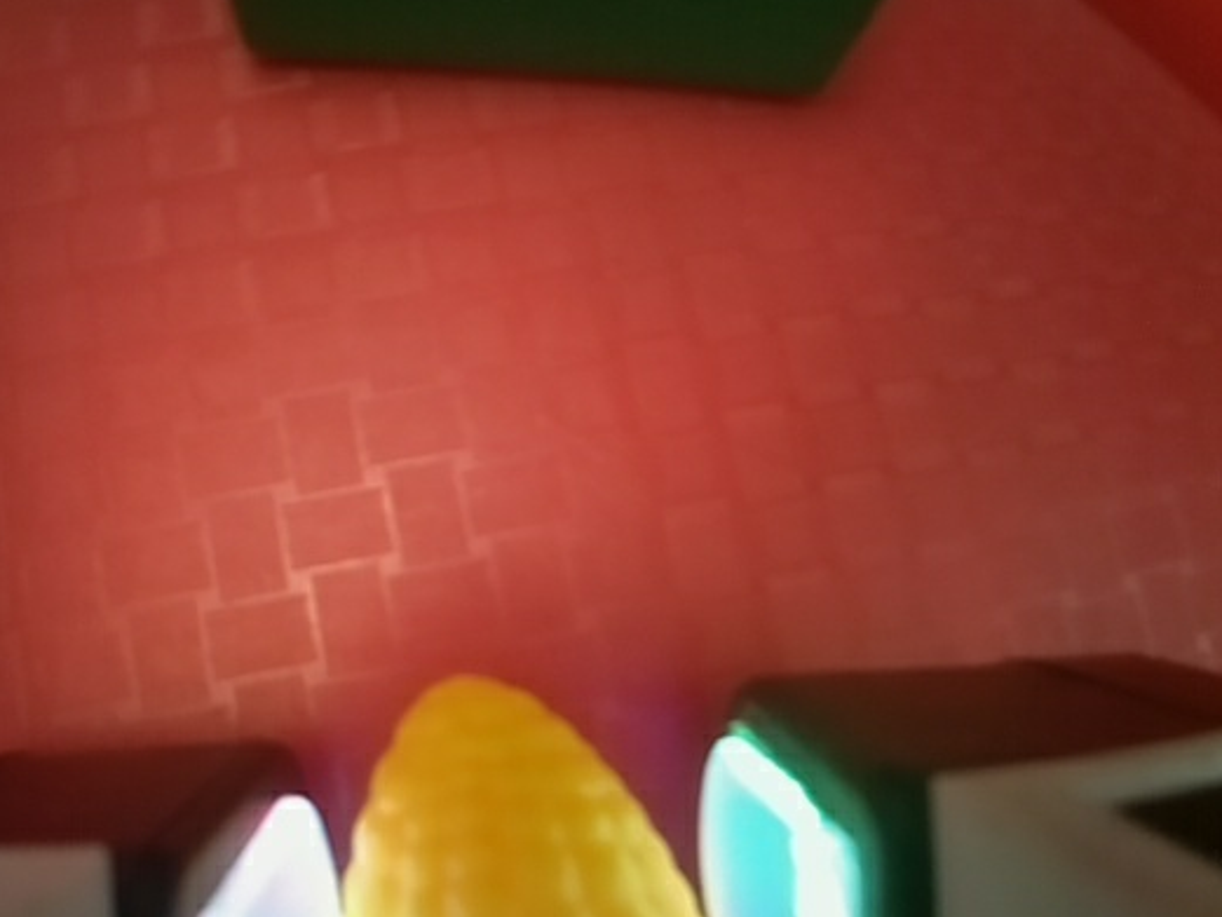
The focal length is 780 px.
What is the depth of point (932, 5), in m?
0.088
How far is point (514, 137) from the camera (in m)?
0.080
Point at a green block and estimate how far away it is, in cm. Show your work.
Position in the image: (554, 5)
Edges: (238, 21), (869, 21)
Apparent size = 869 - 238 = 631 px
Real size ≈ 6.1 cm
Depth = focal length * real size / apparent size = 780 * 6.1 / 631 = 7.5 cm
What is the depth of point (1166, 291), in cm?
8.6
